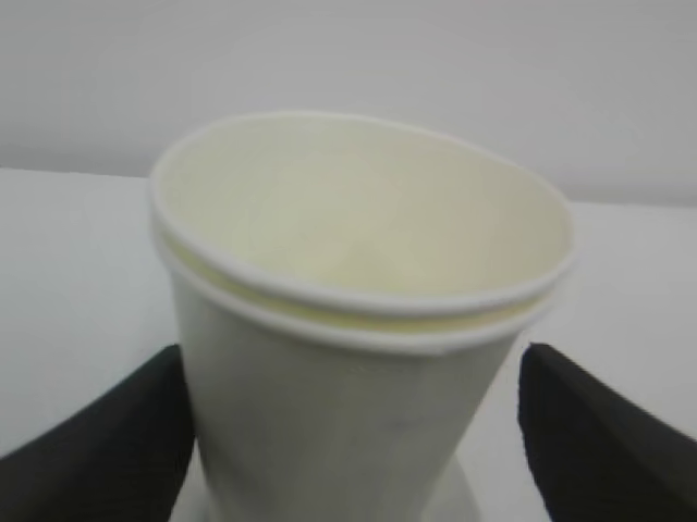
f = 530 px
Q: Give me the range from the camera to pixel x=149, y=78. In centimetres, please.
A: 26.4 cm.
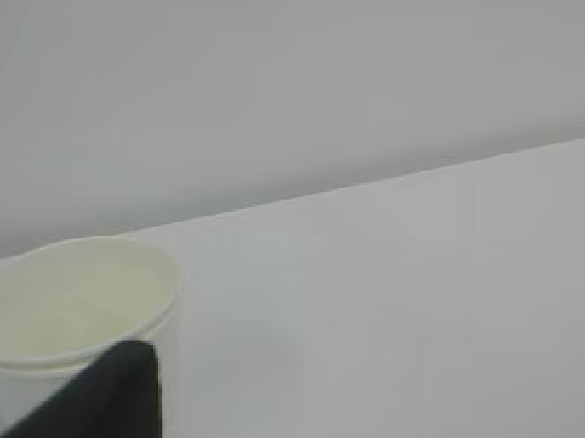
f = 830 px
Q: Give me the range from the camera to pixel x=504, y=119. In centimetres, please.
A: 57.1 cm.
